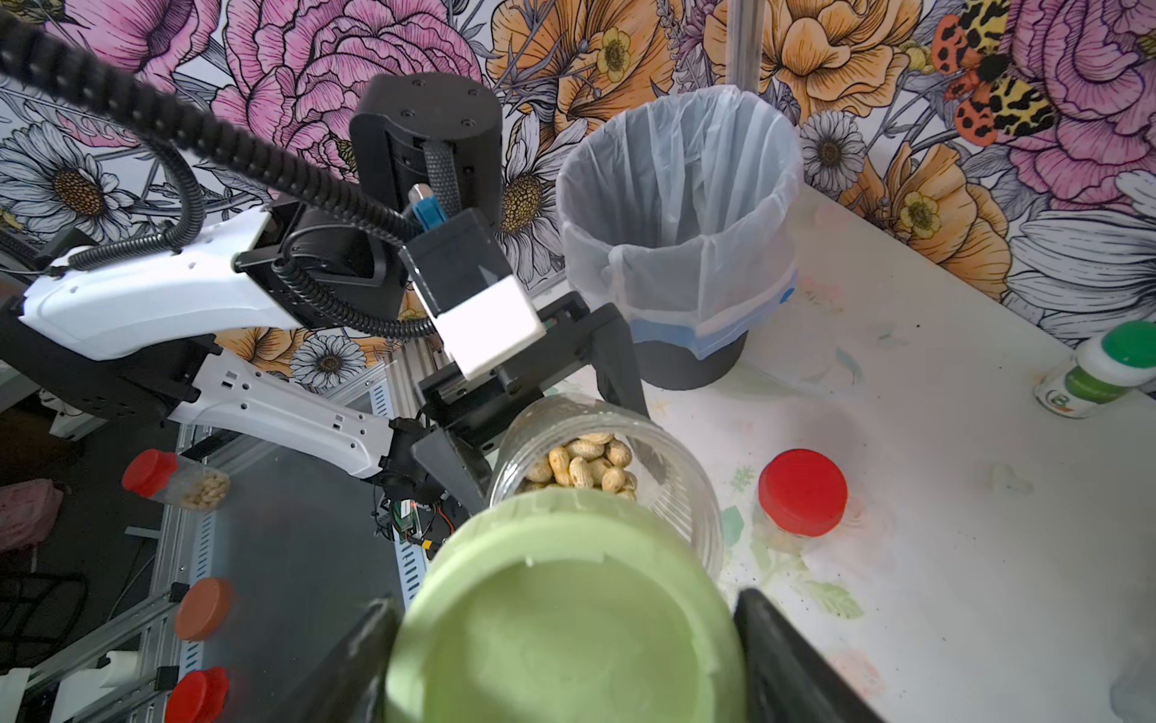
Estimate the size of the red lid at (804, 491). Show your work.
True size ~ 7.2 cm
Opposite edges: (775, 522), (833, 463)
Size in pixels = sqrt((833 - 775)**2 + (522 - 463)**2) = 83 px
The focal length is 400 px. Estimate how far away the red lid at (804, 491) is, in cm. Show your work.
Depth = focal length * true size / size in pixels = 400 * 7.2 / 83 = 34.7 cm
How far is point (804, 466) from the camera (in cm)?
37.2
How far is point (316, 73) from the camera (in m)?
0.489
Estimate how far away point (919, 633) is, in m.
0.392
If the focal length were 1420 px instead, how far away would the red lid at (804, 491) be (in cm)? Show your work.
Depth = focal length * true size / size in pixels = 1420 * 7.2 / 83 = 123.2 cm
